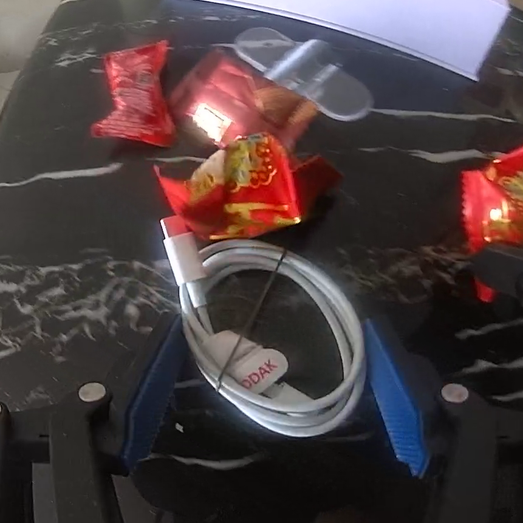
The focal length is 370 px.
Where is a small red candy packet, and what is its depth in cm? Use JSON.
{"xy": [251, 191], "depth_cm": 11.3}
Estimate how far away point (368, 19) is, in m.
0.197
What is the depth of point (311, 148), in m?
0.163
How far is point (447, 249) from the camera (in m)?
0.144
